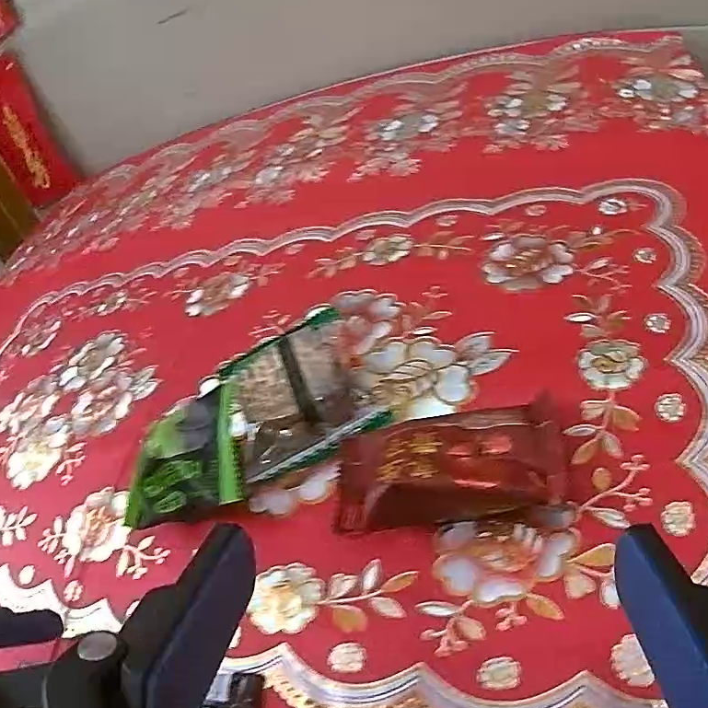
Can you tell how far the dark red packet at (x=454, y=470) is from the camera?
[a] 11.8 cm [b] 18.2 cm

b

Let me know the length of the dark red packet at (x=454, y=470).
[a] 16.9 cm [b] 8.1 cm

b

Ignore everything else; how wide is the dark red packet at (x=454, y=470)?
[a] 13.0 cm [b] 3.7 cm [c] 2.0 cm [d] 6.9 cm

b

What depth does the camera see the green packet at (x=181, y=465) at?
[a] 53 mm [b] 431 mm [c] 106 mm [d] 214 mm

d

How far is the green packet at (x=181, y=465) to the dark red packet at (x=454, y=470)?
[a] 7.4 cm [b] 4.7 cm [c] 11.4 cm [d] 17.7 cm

c

